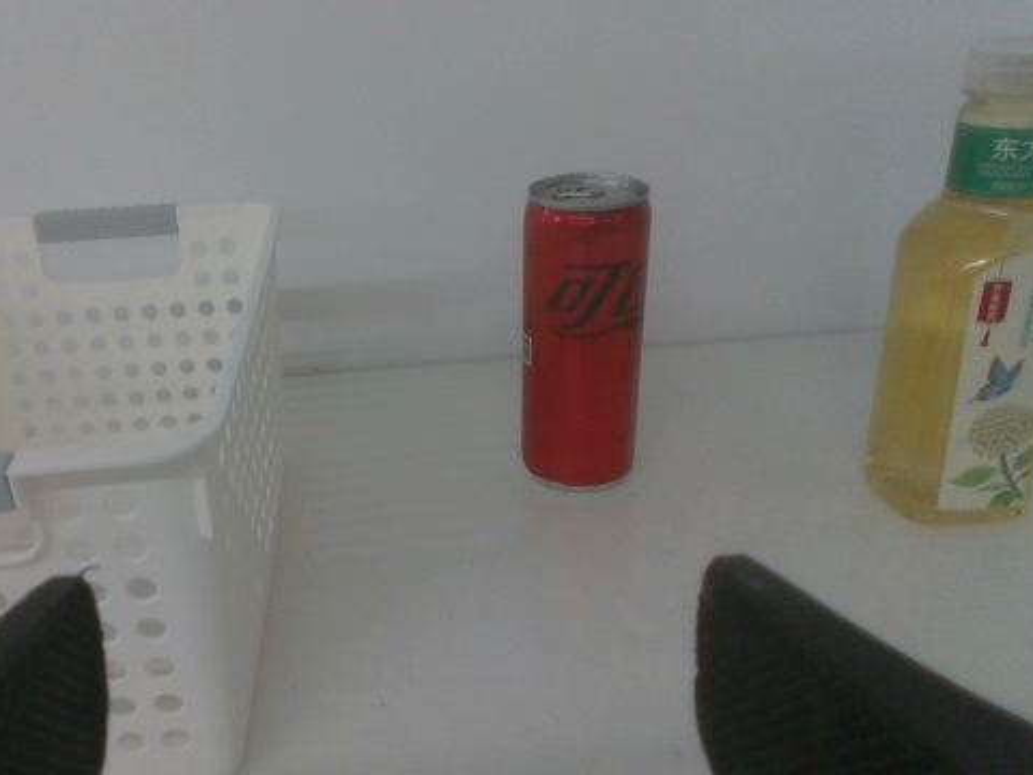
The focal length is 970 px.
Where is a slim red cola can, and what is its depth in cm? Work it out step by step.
Pixel: (584, 332)
Edges: (584, 487), (588, 173)
Size in pixels = sqrt((588 - 584)^2 + (487 - 173)^2) = 314 px
Actual size: about 15.3 cm
Distance = focal length * actual size / size in pixels = 970 * 15.3 / 314 = 47.3 cm
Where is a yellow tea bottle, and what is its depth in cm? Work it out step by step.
Pixel: (978, 330)
Edges: (946, 524), (1019, 45)
Size in pixels = sqrt((1019 - 946)^2 + (524 - 45)^2) = 485 px
Actual size: about 20.1 cm
Distance = focal length * actual size / size in pixels = 970 * 20.1 / 485 = 40.2 cm
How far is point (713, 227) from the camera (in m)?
0.610
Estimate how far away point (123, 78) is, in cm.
55.7
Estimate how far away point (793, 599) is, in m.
0.102
